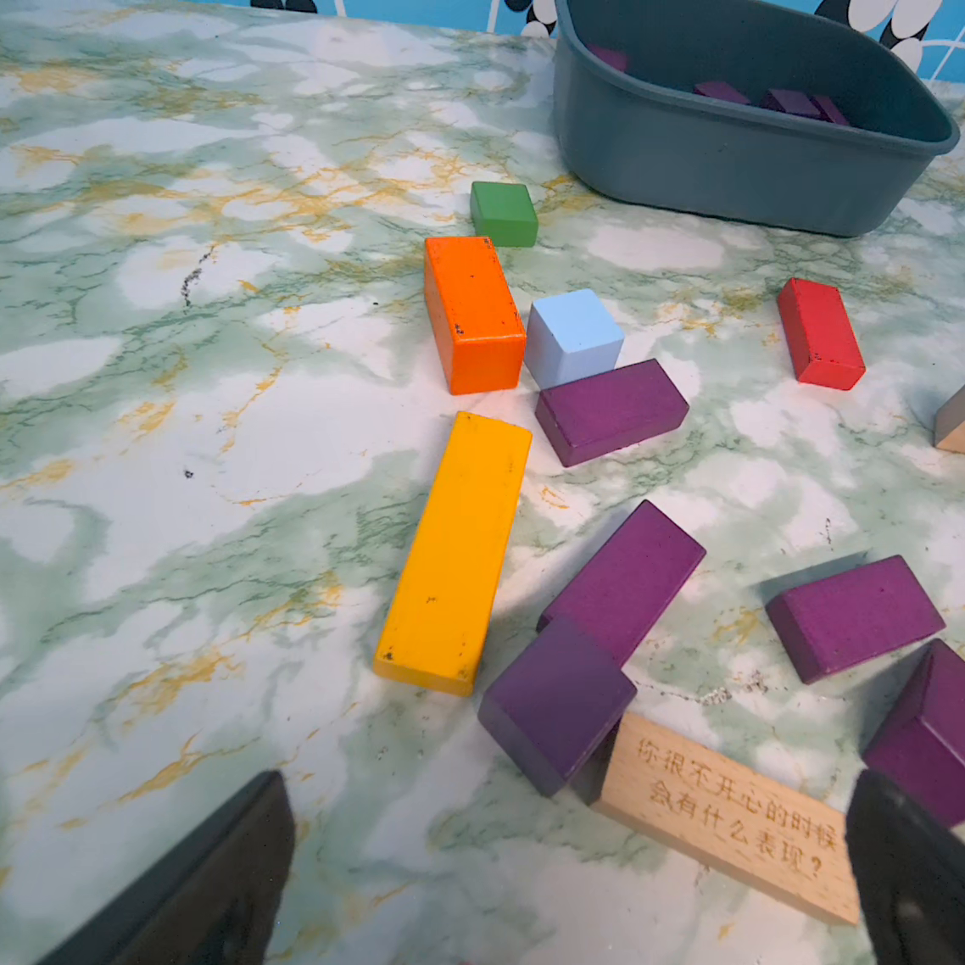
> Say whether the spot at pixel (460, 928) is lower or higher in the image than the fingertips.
lower
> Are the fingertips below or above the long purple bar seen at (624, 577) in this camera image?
below
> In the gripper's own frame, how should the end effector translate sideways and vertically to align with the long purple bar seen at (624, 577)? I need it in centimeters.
right 2.3, down 2.9
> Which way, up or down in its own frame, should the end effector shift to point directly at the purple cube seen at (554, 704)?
down
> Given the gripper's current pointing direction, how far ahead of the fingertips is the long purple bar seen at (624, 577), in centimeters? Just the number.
9.7
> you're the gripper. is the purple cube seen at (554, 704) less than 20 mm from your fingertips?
no
